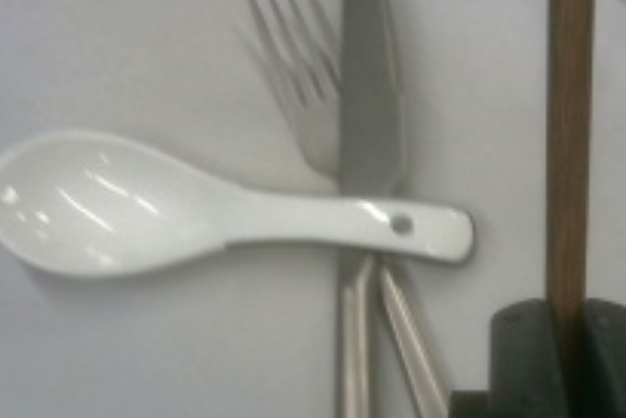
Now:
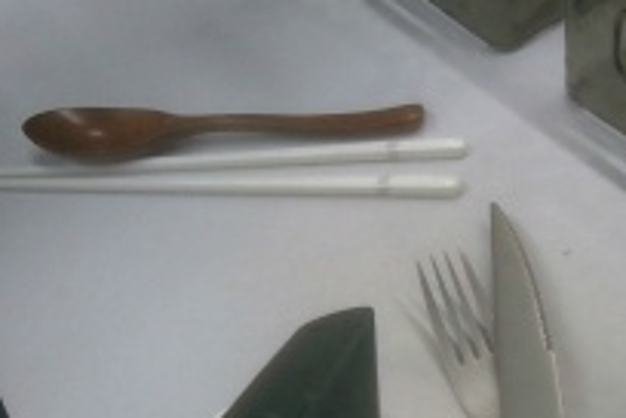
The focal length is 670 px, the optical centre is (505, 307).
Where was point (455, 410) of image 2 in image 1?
[293, 152]
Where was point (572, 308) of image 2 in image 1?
[437, 44]
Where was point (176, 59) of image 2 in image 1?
out of view
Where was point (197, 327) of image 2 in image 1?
out of view
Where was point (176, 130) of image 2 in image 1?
out of view
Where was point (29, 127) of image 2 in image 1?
out of view
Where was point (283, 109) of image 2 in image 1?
out of view
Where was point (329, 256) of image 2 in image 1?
out of view
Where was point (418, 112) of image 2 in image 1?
out of view
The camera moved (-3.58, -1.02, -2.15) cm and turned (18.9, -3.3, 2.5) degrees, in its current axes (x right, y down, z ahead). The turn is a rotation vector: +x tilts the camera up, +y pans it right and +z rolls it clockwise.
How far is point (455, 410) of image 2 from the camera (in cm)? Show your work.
In image 1: (293, 152)
Lens distortion: small
Without the rotation = (293, 152) rotated by (-18.9, 3.3, -2.5) degrees = (337, 385)
Parallax in x = 337 - 455 = -118 px
Pixels from centre = 337 - 505 = -168 px
Depth = (focal length × move right - pixels from centre × move ahead) / parallax = (670 × (-3.58) - (-168) × (-2.15)) / (-118) = (-2398.6 - 361.2) / (-118) = -2759.8 / (-118) = 23.4 cm
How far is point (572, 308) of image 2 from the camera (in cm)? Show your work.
In image 1: (437, 44)
Lens distortion: small
Without the rotation = (437, 44) rotated by (-18.9, 3.3, -2.5) degrees = (473, 280)
Parallax in x = 473 - 572 = -99 px
Pixels from centre = 473 - 505 = -32 px
Depth = (focal length × move right - pixels from centre × move ahead) / parallax = (670 × (-3.58) - (-32) × (-2.15)) / (-99) = (-2398.6 - 68.8) / (-99) = -2467.4 / (-99) = 24.9 cm
